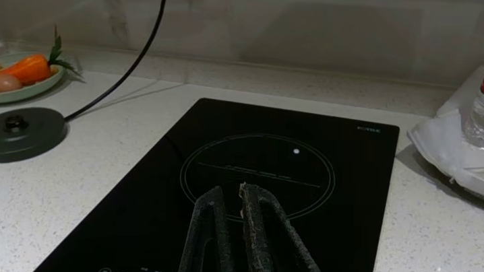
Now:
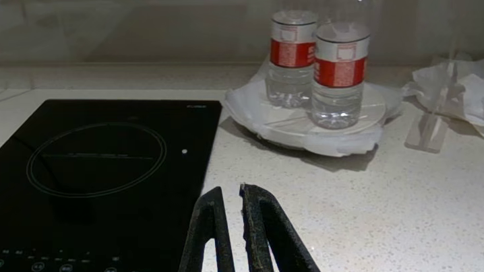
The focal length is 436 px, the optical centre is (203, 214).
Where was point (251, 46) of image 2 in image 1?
[445, 65]
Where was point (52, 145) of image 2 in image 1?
[206, 151]
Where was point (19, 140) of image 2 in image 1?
[172, 140]
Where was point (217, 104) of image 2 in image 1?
[394, 130]
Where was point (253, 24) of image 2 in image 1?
[456, 41]
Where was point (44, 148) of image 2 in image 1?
[198, 154]
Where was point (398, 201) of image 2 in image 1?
out of view
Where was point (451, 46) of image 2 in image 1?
out of view
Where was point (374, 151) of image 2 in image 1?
out of view
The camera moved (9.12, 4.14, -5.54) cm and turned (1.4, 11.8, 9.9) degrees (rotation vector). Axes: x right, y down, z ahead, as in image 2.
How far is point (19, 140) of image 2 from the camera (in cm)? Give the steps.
In image 1: (172, 140)
Lens distortion: small
Corrected for the turn = (172, 140) rotated by (-1.4, -11.8, -9.9) degrees = (68, 163)
Parallax in x = 68 − 19 = 49 px
Pixels from centre = 68 − 203 = -135 px
Depth = (focal length × move right − pixels from centre × move ahead) / parallax = (436 × 9.12 − (-135) × (-5.54)) / 49 = (3976.32 − 747.9) / 49 = 3228.42 / 49 = 65.9 cm
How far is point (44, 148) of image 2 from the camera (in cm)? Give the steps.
In image 1: (198, 154)
Lens distortion: small
Corrected for the turn = (198, 154) rotated by (-1.4, -11.8, -9.9) degrees = (98, 173)
Parallax in x = 98 − 44 = 54 px
Pixels from centre = 98 − 203 = -105 px
Depth = (focal length × move right − pixels from centre × move ahead) / parallax = (436 × 9.12 − (-105) × (-5.54)) / 54 = (3976.32 − 581.7) / 54 = 3394.62 / 54 = 62.9 cm
